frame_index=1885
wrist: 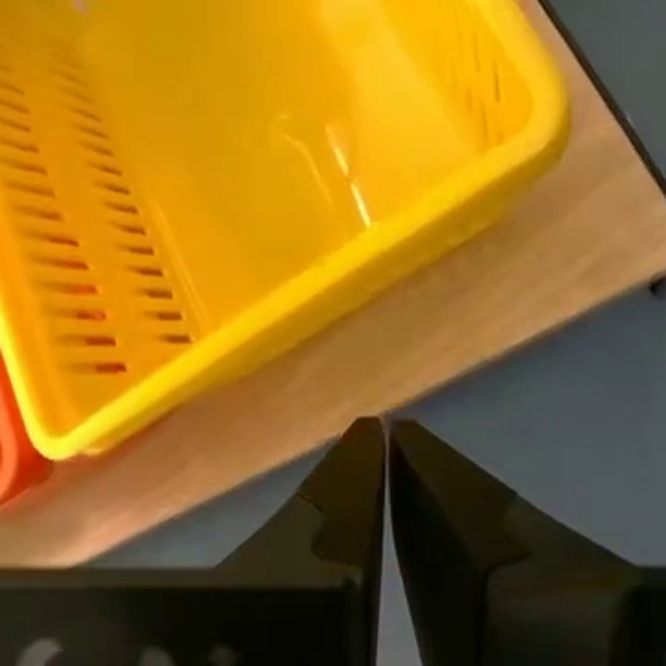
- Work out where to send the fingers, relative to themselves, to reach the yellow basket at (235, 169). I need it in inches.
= left: 1.5 / up: 1.6 / forward: 3.6
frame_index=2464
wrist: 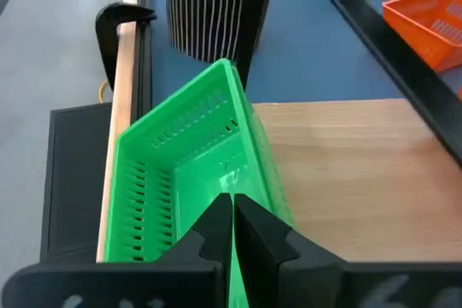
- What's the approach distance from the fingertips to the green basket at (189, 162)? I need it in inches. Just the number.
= 4.1
